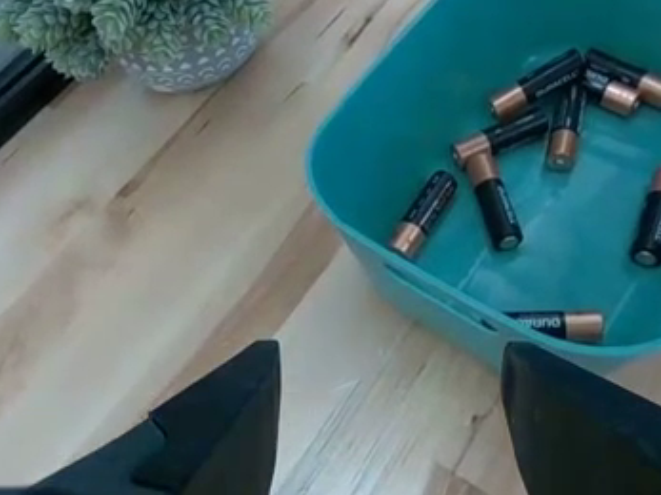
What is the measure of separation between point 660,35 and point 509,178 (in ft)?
0.335

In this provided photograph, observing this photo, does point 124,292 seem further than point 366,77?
Yes

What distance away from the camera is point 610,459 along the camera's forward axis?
0.233 feet

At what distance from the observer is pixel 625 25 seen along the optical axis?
31.2 cm

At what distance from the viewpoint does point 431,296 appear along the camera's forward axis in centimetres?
22.5

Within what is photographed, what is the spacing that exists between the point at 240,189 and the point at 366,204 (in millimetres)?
87

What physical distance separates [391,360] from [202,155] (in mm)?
165

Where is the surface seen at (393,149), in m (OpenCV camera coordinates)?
(0.029, -0.045, 0.286)

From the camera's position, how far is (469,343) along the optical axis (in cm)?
24.6

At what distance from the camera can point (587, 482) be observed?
0.248ft

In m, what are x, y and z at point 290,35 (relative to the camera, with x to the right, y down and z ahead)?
(-0.025, -0.134, 0.395)

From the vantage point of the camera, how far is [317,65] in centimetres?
37.7

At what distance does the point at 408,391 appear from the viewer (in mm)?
264

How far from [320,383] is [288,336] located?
0.094ft

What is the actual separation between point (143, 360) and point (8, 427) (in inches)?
2.75

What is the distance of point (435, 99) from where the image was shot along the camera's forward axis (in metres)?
0.296

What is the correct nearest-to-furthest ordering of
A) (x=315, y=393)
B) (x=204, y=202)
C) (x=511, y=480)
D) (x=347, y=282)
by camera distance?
(x=511, y=480) → (x=315, y=393) → (x=347, y=282) → (x=204, y=202)

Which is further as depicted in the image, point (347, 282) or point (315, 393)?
point (347, 282)

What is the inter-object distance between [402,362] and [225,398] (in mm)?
199

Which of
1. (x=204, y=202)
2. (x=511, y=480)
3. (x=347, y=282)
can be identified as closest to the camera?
(x=511, y=480)

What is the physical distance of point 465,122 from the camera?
0.319 m

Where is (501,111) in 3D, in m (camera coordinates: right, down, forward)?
(0.088, -0.070, 0.318)

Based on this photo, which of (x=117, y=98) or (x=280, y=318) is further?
(x=117, y=98)
